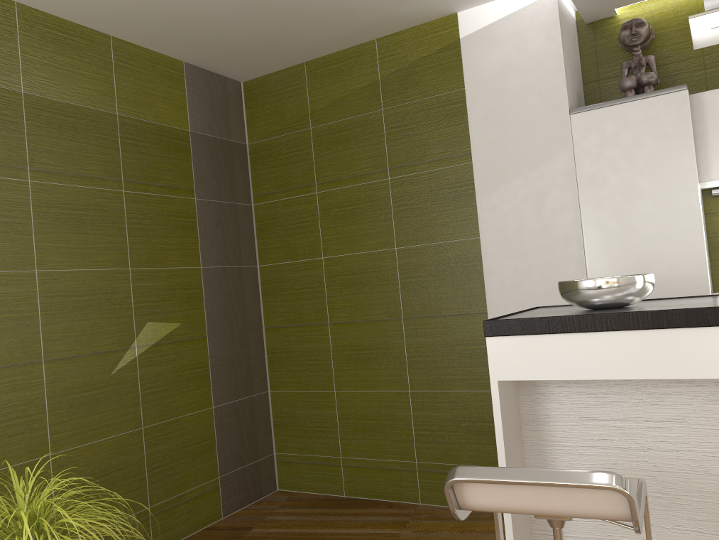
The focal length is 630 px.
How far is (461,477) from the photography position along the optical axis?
1383 millimetres

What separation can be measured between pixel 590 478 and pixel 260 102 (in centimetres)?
350

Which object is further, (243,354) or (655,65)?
(243,354)

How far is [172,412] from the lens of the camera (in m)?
3.48

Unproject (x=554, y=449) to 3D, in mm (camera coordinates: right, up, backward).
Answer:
(664, -610, -2140)

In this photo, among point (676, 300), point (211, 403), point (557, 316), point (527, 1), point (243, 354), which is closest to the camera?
point (557, 316)

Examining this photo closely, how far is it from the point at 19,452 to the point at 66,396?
1.03 feet

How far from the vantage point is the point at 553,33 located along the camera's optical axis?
3.23 meters

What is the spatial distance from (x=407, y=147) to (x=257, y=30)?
3.46ft

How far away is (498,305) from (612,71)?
4.83 feet

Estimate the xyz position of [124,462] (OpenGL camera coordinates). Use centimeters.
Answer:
(-119, -98, -319)

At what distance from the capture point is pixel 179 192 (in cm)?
369

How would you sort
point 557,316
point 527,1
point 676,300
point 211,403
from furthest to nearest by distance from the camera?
point 211,403 > point 527,1 > point 676,300 > point 557,316

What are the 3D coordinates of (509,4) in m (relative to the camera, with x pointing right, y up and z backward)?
(0.80, 1.41, -3.34)

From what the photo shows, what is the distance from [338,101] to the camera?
390cm

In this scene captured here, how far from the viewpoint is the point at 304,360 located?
4.06 metres

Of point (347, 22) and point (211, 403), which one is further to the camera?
point (211, 403)

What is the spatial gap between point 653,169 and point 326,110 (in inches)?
75.9

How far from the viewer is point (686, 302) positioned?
6.79 feet

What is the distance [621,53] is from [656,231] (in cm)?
114

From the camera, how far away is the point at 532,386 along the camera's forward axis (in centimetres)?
217

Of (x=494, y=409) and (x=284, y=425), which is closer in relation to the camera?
(x=494, y=409)

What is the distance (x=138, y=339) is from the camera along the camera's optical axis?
3.34 meters
